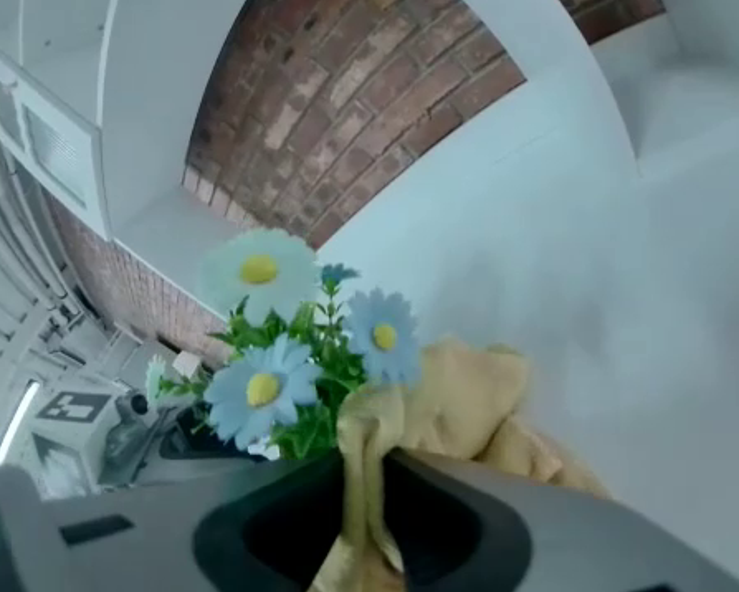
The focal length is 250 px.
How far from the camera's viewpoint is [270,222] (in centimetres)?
71.3

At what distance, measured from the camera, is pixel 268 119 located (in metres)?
0.489

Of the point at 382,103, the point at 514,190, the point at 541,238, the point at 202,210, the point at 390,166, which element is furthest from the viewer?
the point at 202,210

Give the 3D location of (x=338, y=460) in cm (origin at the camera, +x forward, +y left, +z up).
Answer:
(8.6, 1.3, -6.6)

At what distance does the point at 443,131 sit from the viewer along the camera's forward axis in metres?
0.436

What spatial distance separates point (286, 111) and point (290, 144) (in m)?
0.075

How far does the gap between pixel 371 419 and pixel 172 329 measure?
225.9cm

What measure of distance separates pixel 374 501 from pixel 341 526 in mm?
20

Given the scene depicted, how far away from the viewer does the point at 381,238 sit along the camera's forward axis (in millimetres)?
551

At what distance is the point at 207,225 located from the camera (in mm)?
598

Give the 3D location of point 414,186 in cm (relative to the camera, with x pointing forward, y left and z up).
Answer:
(46.4, -8.5, 21.3)

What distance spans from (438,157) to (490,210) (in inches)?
6.34

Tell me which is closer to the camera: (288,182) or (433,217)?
(433,217)

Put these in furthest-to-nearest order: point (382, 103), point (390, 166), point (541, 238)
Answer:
point (390, 166), point (382, 103), point (541, 238)

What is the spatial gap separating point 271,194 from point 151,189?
30.9 centimetres

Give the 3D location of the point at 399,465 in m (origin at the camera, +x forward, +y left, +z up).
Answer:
(0.081, -0.012, -0.064)

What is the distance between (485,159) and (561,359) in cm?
35.9

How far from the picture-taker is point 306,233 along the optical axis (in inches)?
28.10

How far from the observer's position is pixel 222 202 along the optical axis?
2.282 ft

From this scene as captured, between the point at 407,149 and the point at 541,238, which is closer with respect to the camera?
the point at 541,238

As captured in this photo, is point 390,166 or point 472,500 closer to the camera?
point 472,500

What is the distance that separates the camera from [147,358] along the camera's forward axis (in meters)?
1.825

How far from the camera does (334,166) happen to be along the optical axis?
0.546 metres
